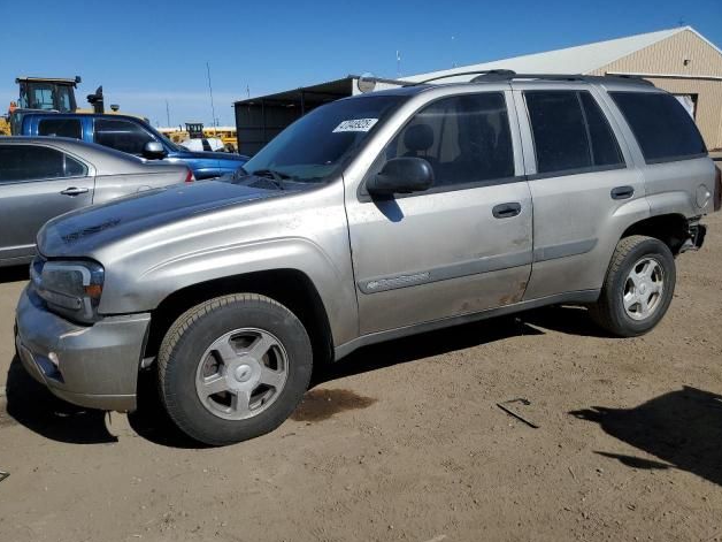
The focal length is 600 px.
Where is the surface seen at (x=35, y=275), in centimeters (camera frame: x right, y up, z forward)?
(-178, -3, 327)

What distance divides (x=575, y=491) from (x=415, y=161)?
176 centimetres

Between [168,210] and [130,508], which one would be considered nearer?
[130,508]

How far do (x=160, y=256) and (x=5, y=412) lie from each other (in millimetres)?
1652

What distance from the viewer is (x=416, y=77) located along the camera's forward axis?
122 ft

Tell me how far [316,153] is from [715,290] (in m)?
4.25

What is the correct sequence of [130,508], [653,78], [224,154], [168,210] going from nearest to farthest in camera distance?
[130,508] → [168,210] → [224,154] → [653,78]

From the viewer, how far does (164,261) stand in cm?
277

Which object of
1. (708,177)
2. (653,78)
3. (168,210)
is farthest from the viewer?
(653,78)

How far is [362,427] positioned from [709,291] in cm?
411

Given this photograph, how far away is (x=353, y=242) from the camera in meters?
3.19

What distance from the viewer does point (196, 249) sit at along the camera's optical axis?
2838 mm

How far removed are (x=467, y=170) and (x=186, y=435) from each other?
2178 millimetres

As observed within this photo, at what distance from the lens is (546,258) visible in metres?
3.84

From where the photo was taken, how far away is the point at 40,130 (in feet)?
28.2

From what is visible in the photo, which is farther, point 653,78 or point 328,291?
point 653,78

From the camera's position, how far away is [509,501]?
8.48 ft

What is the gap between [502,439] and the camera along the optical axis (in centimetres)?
310

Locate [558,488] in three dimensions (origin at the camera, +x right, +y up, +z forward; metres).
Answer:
(0.88, -0.97, 2.66)

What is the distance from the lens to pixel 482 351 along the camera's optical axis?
4.33m

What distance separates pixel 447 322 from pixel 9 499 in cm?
242

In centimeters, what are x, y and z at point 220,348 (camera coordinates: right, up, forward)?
(-70, -38, 295)

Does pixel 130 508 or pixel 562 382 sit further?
pixel 562 382
